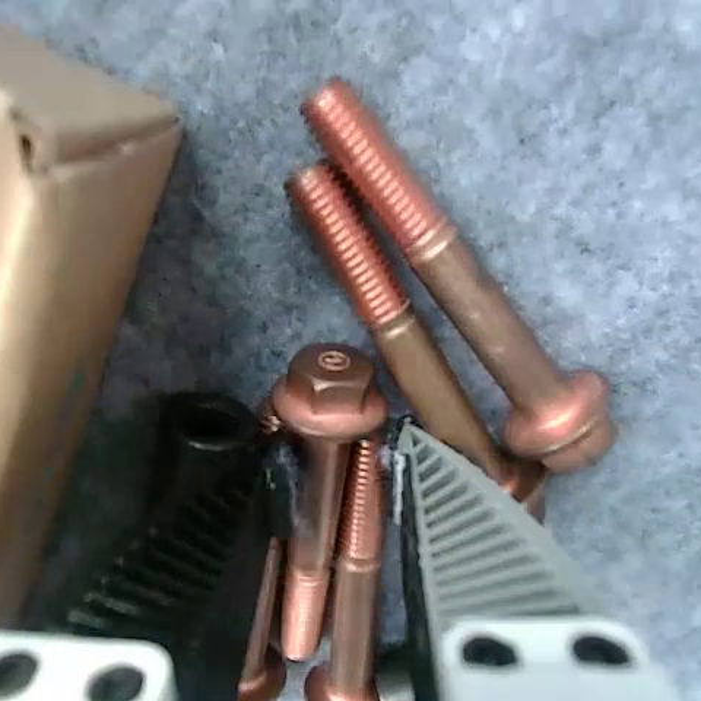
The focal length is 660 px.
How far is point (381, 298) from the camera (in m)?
0.108
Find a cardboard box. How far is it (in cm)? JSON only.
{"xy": [62, 171], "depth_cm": 5.8}
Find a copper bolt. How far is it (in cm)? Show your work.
Location: (561, 427)
Edges: (313, 131), (596, 458)
Apparent size = sqrt((596 - 313)^2 + (458 - 131)^2) = 432 px
Physical size ≈ 7.1 cm
Distance = focal length * physical size / apparent size = 660 * 7.1 / 432 = 10.8 cm
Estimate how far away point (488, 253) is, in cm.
11.1
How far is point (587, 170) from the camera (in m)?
0.105
